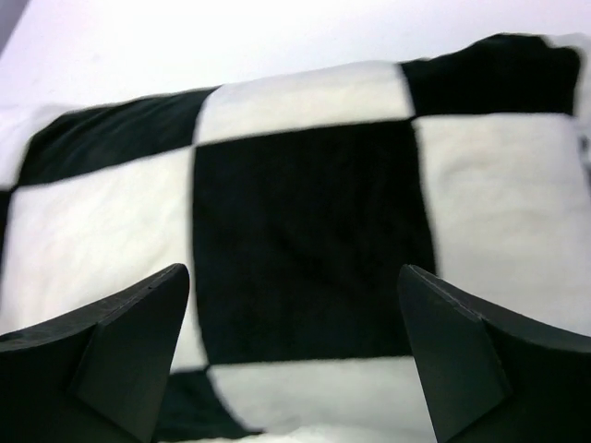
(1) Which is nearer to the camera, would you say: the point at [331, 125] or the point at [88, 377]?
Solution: The point at [88, 377].
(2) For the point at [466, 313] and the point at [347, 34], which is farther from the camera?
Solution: The point at [347, 34].
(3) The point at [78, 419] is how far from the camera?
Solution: About 7.6 cm.
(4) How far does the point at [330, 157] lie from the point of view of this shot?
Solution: About 24.1 cm.
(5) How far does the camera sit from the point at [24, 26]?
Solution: About 62.9 cm.
